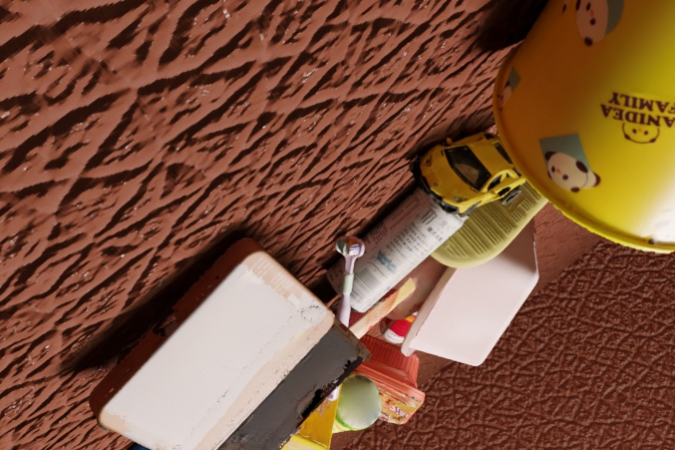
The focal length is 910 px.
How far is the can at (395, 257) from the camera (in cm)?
91.3
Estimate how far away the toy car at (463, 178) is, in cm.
84.3
